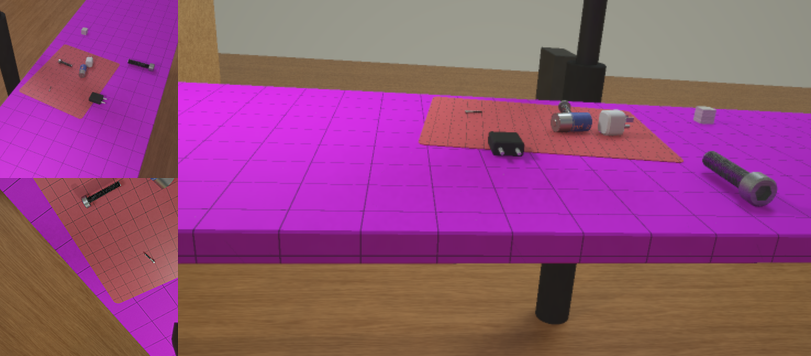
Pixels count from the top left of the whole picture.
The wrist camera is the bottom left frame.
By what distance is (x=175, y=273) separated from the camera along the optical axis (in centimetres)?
44.1

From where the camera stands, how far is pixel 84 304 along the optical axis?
1300mm

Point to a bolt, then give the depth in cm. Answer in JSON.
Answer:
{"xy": [98, 194], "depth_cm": 35.8}

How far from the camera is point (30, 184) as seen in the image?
364 mm

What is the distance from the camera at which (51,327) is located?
1.379 meters

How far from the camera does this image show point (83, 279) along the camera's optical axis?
44.9 centimetres

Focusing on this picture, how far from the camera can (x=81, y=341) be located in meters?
1.433

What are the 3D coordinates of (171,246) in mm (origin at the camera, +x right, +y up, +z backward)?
(139, 35, -414)

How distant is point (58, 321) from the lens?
1.357 meters

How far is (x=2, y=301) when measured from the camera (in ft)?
4.214

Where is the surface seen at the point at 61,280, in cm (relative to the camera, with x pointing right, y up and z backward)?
(-13.6, -6.8, -122.5)
